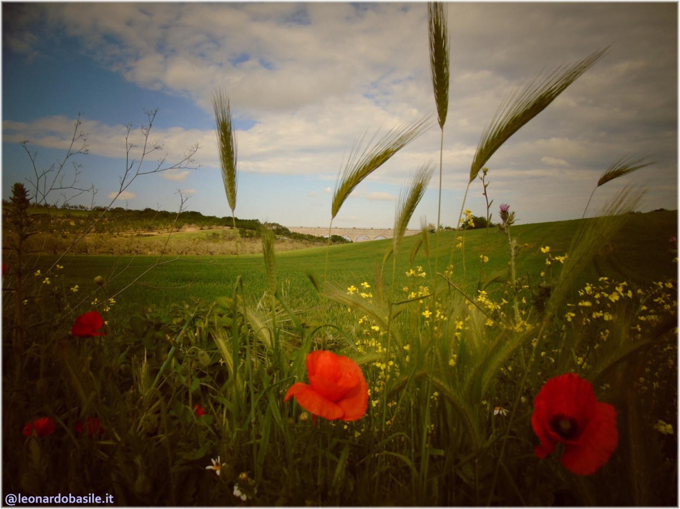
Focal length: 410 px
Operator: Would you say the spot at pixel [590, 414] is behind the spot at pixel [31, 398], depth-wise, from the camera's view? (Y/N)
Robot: N
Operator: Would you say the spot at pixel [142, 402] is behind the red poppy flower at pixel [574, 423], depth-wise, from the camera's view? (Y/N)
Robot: Y
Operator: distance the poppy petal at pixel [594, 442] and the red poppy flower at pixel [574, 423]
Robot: 0.8 in
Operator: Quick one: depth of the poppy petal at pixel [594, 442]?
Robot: 10.3 in
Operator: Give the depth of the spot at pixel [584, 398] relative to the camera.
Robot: 11.0 in
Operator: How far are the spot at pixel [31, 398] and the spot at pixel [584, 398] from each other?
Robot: 18.8 in
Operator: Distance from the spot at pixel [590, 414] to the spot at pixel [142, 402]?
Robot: 15.9 in
